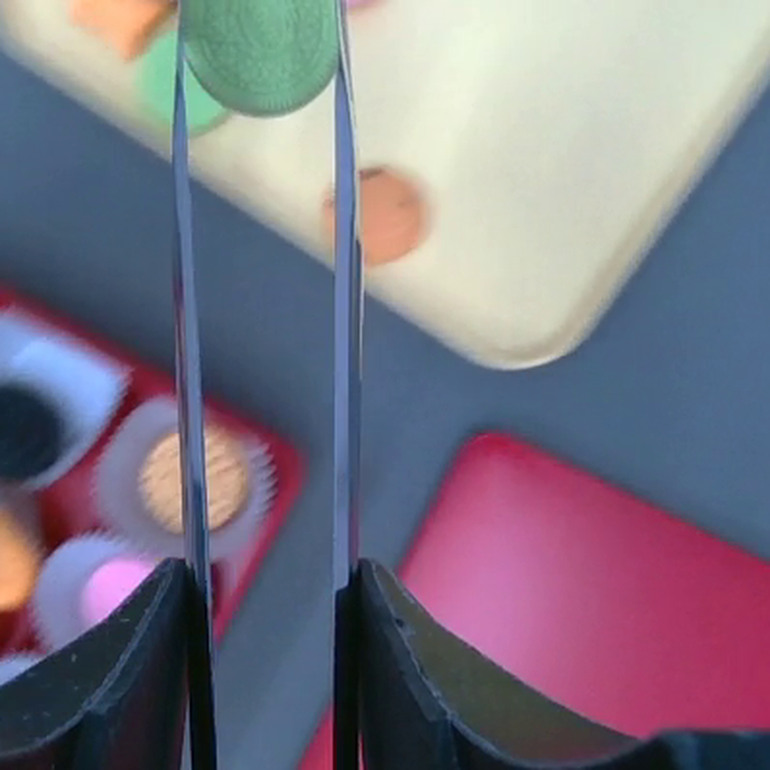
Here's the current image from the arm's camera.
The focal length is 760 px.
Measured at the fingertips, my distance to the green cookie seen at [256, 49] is 14 centimeters.
